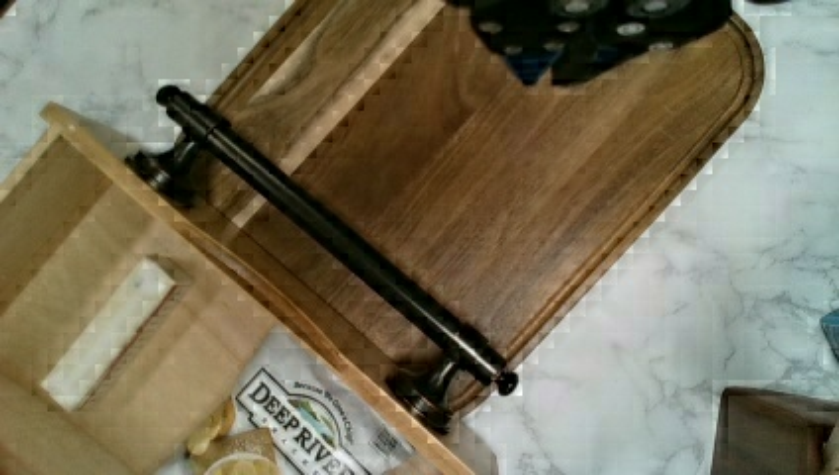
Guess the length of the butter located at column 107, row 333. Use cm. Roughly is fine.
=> About 12 centimetres.
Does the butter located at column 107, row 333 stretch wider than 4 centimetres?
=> No
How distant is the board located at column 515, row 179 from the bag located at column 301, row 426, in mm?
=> I'd say 230 millimetres.
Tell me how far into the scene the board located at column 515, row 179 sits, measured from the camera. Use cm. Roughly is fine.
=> Somewhere near 45 centimetres.
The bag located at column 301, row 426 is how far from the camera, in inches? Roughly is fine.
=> Looks like 16 inches.
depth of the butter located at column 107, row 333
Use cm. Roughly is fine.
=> Maybe 43 centimetres.
